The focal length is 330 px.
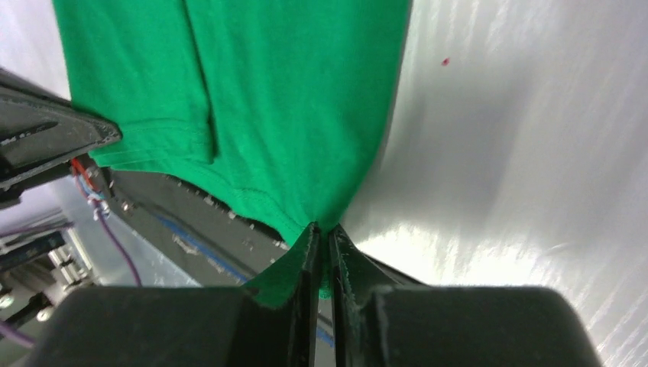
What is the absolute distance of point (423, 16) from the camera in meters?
0.104

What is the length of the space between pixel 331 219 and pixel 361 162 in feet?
0.109

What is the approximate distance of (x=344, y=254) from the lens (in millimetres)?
100

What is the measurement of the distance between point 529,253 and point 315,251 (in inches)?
2.96

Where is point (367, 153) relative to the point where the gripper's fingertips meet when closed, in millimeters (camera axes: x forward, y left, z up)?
(-12, -18, 33)

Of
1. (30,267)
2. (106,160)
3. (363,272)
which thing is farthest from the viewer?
(30,267)

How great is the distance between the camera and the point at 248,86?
166mm

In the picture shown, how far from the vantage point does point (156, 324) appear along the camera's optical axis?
0.100 feet

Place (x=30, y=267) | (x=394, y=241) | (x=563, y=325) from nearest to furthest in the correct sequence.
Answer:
(x=563, y=325) → (x=394, y=241) → (x=30, y=267)

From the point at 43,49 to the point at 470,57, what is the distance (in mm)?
427

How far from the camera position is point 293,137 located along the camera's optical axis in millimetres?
159

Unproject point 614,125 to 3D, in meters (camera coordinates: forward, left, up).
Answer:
(0.085, -0.076, 0.016)

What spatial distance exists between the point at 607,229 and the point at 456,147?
5.0 cm

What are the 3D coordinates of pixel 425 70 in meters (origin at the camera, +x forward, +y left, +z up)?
(0.110, -0.033, 0.040)

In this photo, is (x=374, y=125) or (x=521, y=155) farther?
(x=374, y=125)

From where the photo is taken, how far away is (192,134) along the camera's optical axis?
0.674ft

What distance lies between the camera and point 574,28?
8.2 centimetres

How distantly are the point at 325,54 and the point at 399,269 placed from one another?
0.102 m

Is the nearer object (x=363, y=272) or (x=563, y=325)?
(x=563, y=325)

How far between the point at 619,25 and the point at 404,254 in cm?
10.7

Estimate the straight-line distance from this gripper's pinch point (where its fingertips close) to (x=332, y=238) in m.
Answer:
0.024

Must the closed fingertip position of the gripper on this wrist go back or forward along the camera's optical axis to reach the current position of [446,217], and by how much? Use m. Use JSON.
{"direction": "back", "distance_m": 0.021}

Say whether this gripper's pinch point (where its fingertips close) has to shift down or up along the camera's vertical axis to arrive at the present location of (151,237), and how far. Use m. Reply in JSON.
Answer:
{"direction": "down", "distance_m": 0.037}

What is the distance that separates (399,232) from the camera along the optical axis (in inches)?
5.77

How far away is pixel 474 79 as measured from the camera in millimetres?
101

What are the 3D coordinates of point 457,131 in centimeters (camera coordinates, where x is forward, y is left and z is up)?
(11.1, -4.4, 1.9)
